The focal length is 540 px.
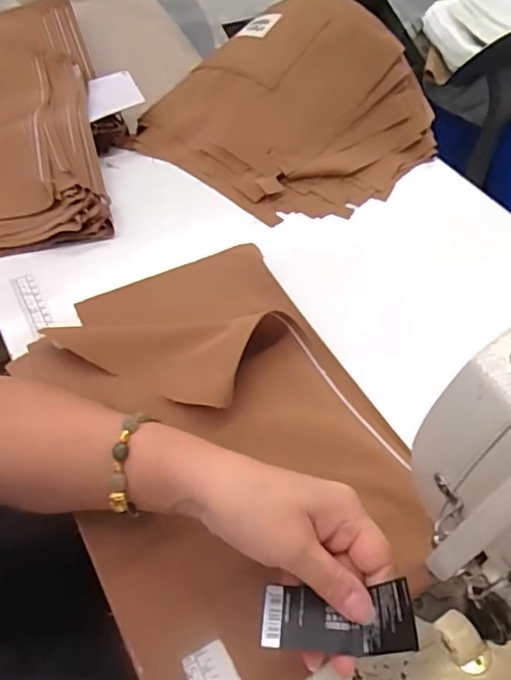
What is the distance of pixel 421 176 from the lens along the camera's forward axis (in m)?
0.644

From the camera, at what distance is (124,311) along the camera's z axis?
486mm

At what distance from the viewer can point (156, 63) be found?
90.0cm

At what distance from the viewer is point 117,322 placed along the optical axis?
1.564 ft

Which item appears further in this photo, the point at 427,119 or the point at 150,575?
the point at 427,119

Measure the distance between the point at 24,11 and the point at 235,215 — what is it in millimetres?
488

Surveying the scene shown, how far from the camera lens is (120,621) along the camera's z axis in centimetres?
34.2

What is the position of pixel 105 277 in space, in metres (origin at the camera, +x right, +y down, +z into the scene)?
(-0.160, -0.066, 0.576)

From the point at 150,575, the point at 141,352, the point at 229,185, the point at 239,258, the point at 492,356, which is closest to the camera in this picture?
the point at 492,356

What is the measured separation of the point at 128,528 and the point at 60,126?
0.471 meters

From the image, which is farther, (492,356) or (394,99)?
(394,99)

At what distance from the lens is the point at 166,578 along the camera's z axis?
362 mm

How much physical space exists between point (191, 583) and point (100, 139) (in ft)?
1.640

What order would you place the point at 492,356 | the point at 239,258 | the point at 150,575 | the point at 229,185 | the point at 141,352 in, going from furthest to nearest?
1. the point at 229,185
2. the point at 239,258
3. the point at 141,352
4. the point at 150,575
5. the point at 492,356

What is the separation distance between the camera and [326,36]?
622 millimetres

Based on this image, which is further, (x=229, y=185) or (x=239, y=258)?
(x=229, y=185)

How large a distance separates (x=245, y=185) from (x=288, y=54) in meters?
0.170

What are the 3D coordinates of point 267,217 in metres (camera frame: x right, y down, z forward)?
(0.013, -0.134, 0.594)

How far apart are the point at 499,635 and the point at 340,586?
0.089 m

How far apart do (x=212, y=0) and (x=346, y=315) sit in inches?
26.08

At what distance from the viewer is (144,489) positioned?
332 mm

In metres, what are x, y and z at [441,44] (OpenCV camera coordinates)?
(0.332, -0.529, 0.971)

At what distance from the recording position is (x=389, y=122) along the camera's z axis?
0.645 meters
